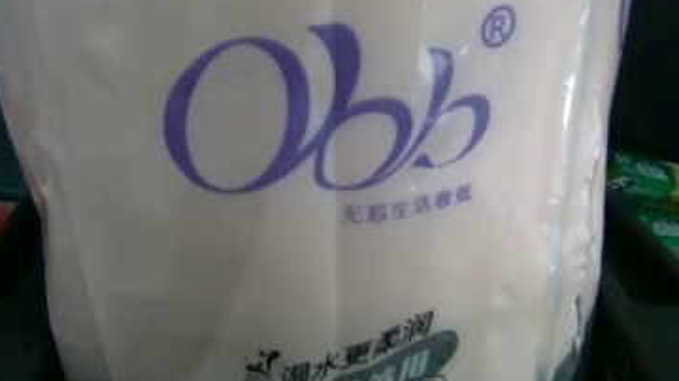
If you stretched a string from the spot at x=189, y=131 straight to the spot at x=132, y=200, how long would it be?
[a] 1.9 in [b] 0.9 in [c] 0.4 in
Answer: [c] 0.4 in
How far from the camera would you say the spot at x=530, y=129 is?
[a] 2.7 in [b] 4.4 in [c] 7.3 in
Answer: [a] 2.7 in
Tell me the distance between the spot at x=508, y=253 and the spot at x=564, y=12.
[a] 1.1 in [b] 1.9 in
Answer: [a] 1.1 in
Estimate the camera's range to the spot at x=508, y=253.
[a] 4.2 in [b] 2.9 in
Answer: [b] 2.9 in
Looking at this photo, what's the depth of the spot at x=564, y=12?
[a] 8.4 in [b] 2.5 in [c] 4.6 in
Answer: [b] 2.5 in
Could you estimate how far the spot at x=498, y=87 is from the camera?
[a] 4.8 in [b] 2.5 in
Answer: [b] 2.5 in
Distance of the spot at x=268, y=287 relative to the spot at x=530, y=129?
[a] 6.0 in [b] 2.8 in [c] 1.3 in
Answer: [c] 1.3 in
